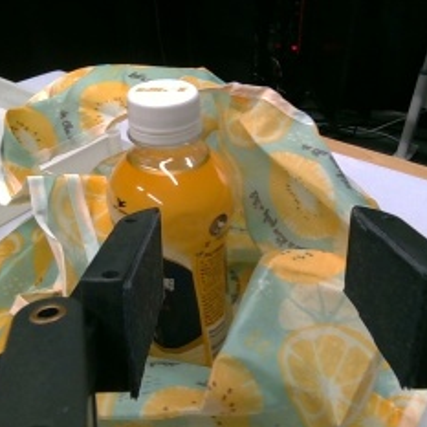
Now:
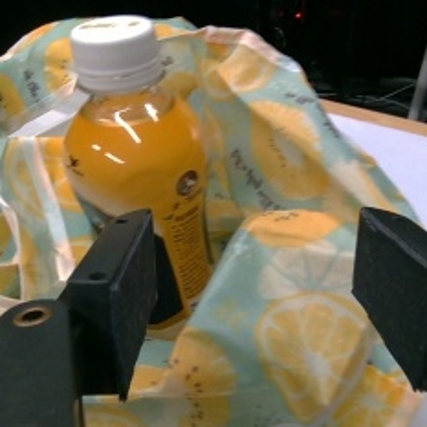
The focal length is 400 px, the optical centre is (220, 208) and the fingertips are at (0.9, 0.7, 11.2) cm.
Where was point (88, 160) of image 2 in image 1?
[133, 201]
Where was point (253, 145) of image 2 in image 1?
[271, 189]
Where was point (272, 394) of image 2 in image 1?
[288, 414]
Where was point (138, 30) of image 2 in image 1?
[186, 95]
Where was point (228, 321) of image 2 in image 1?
[255, 349]
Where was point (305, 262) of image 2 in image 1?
[319, 297]
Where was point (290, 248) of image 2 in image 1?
[306, 284]
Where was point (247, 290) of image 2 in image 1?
[270, 322]
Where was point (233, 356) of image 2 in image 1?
[261, 380]
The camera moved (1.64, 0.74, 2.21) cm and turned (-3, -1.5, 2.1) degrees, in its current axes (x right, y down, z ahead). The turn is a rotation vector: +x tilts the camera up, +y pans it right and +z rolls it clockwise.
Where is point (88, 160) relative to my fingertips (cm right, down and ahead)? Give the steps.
In image 1: (133, 201)
Lens distortion: small
Without the rotation = (133, 201) rotated by (3, 1.5, -2.1) degrees = (143, 183)
Parallax in x = 143 - 88 = 55 px
Pixels from centre = 143 - 220 = -77 px
Depth = (focal length * move right - pixels from centre * move ahead) / parallax = (400 * 1.64 - (-77) * 2.21) / 55 = (656 - (-170.17)) / 55 = 826.17 / 55 = 15.0 cm
Right of the camera = (x - centre x) * depth / focal length = (88 - 220) * 15.0 / 400 = -5.0 cm
Down from the camera = (y - centre y) * depth / focal length = (160 - 208) * 15.0 / 400 = -1.8 cm
Offset = (right, down, depth) - fingertips = (-5.0, -1.8, 15.0) - (0.9, 0.7, 11.2) = (-5.9, -2.5, 3.8) cm
Is that point where the fingertips would close? no
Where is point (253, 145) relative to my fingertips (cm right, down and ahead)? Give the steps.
In image 1: (271, 189)
Lens distortion: small
Without the rotation = (271, 189) rotated by (3, 1.5, -2.1) degrees = (281, 166)
Parallax in x = 281 - 253 = 28 px
Pixels from centre = 281 - 220 = 61 px
Depth = (focal length * move right - pixels from centre * move ahead) / parallax = (400 * 1.64 - 61 * 2.21) / 28 = (656 - 134.81) / 28 = 521.19 / 28 = 18.6 cm
Right of the camera = (x - centre x) * depth / focal length = (253 - 220) * 18.6 / 400 = 1.5 cm
Down from the camera = (y - centre y) * depth / focal length = (145 - 208) * 18.6 / 400 = -2.9 cm
Offset = (right, down, depth) - fingertips = (1.5, -2.9, 18.6) - (0.9, 0.7, 11.2) = (0.6, -3.6, 7.4) cm
Is that point where the fingertips would close? no
